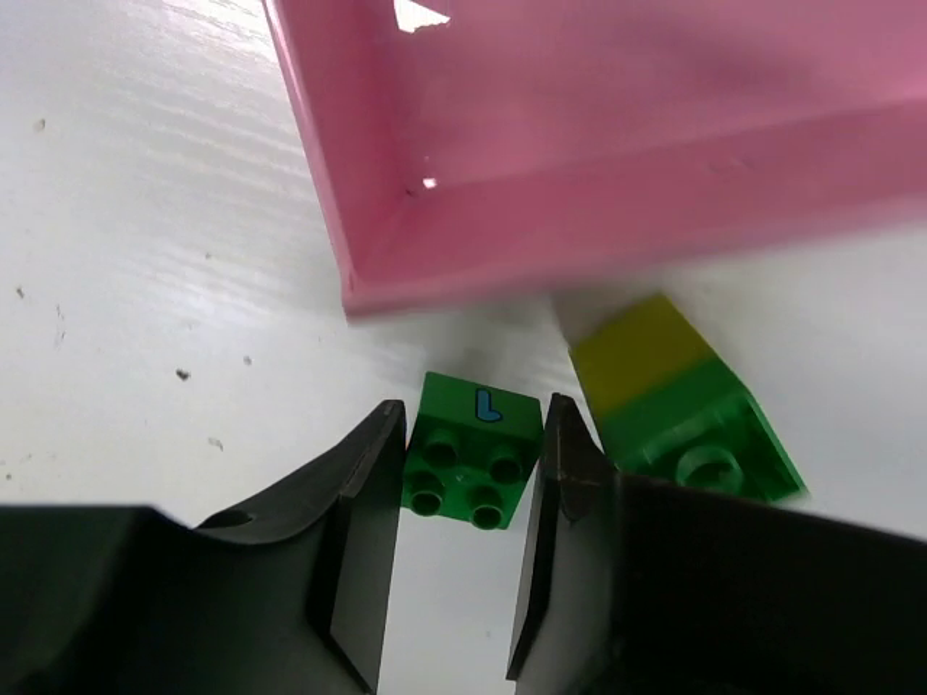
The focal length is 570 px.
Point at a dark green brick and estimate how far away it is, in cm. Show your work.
Location: (474, 445)
Opposite edges: (457, 518), (488, 387)
Size in pixels = sqrt((488 - 457)**2 + (518 - 387)**2) = 135 px
Physical size ~ 3.5 cm
Distance from the camera = focal length * physical size / size in pixels = 570 * 3.5 / 135 = 14.8 cm
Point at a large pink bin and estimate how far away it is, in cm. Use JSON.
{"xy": [500, 145], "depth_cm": 14.5}
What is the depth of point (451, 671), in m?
0.24
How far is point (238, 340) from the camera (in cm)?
17.3
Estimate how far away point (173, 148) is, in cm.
14.8
